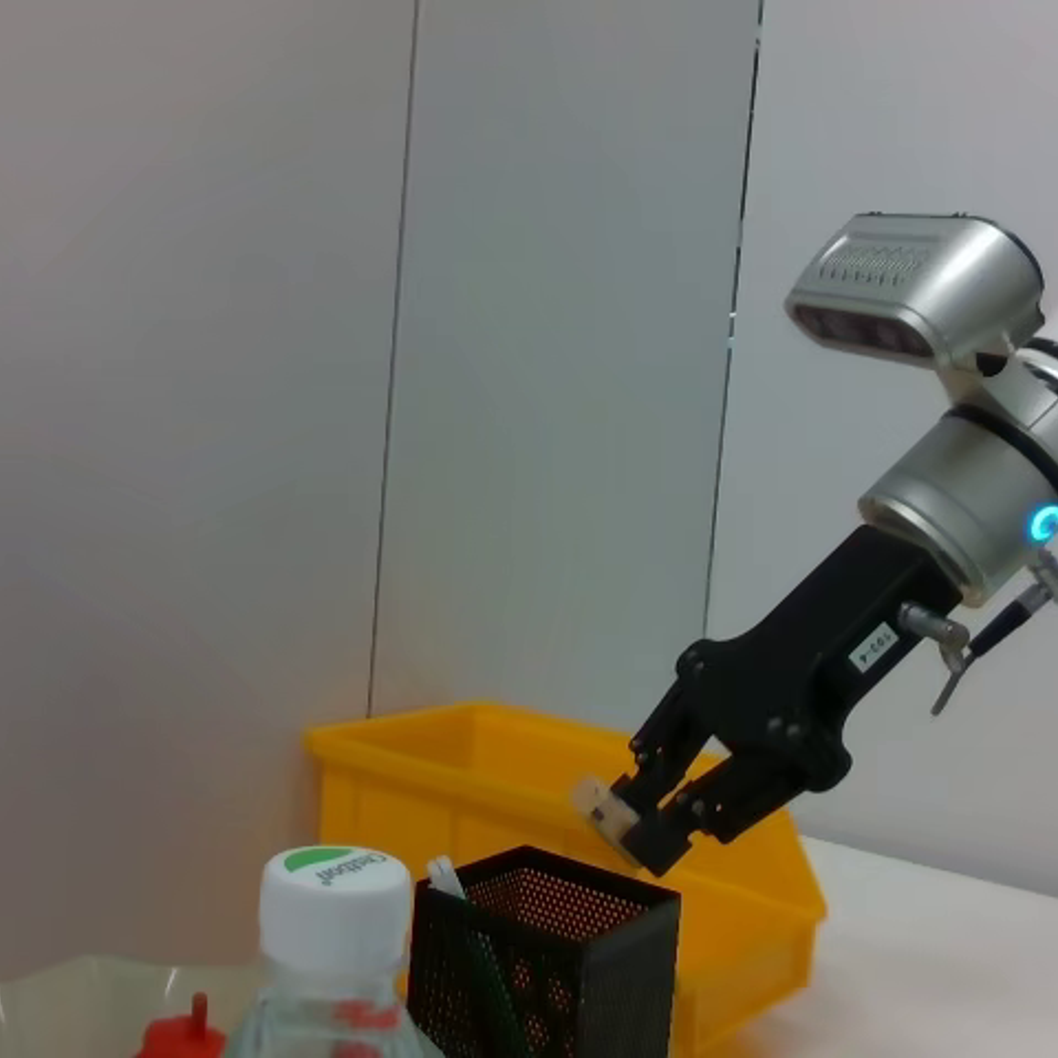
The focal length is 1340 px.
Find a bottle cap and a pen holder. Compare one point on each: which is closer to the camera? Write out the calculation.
Bottle cap: pixel (333, 909), depth ≈ 27.3 cm
Pen holder: pixel (549, 964), depth ≈ 44.5 cm
Depths: 27.3 < 44.5
Closer to the camera: bottle cap
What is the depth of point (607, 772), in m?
0.698
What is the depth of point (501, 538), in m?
0.793
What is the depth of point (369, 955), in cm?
27.6
